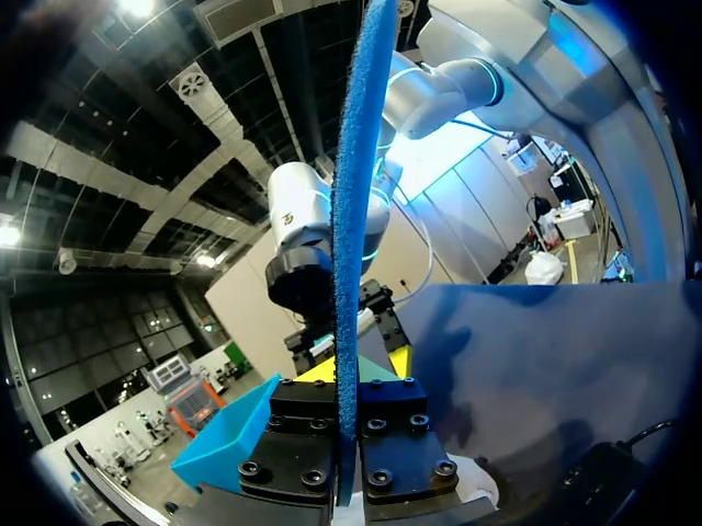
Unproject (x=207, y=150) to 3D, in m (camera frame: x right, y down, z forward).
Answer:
(-3.555, -2.975, 4.497)

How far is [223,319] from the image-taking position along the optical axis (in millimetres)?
2438

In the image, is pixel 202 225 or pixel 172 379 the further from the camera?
pixel 202 225

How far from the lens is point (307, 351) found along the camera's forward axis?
0.250 meters

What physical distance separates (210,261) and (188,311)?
7.056ft

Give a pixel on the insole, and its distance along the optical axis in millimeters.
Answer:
(351,219), 56 millimeters

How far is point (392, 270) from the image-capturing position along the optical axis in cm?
213.2

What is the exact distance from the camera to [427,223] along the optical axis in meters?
2.119

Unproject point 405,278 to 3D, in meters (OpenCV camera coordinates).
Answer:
(0.525, 0.096, 2.123)

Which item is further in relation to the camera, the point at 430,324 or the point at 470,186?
the point at 470,186

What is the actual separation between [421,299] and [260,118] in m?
6.374

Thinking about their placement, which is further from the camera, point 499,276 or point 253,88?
point 253,88

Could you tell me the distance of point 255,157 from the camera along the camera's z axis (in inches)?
223.86

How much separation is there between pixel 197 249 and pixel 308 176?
887.6 centimetres

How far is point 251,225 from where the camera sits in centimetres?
768.6

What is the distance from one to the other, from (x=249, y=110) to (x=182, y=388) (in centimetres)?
608.7

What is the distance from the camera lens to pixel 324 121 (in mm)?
6076

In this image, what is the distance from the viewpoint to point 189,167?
447.7 centimetres
